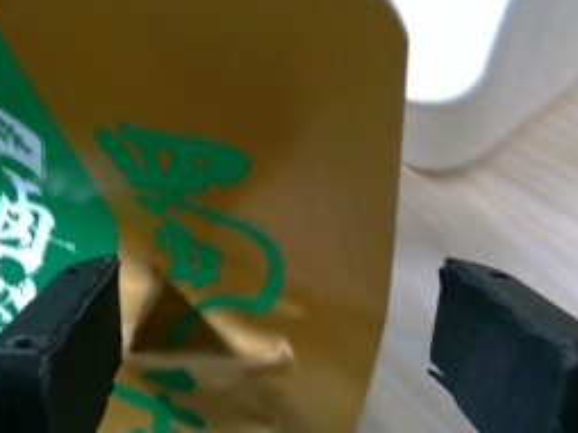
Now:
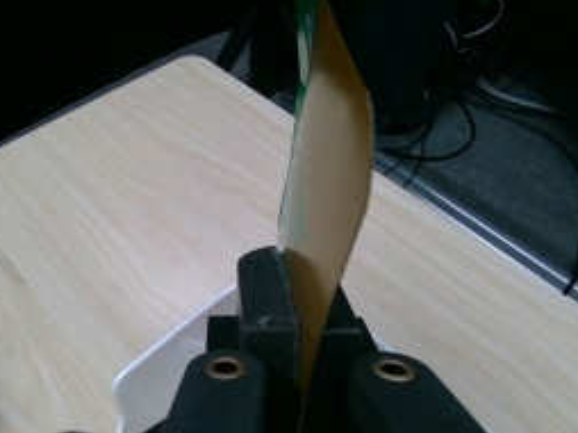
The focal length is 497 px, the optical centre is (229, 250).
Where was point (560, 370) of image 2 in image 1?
out of view
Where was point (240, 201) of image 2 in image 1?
out of view
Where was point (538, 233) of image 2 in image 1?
out of view
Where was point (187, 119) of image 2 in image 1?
out of view
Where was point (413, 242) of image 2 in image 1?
out of view
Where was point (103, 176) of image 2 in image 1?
out of view
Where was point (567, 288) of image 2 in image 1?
out of view
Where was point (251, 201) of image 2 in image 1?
out of view
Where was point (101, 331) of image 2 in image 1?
out of view
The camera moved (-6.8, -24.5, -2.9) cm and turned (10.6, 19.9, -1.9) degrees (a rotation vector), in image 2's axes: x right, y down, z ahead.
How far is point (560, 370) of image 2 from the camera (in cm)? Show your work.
Same point in image 1: out of view, so can't triangulate
Estimated depth ≈ 35.0 cm
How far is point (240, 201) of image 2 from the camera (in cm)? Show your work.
Same point in image 1: out of view, so can't triangulate
Estimated depth ≈ 44.7 cm
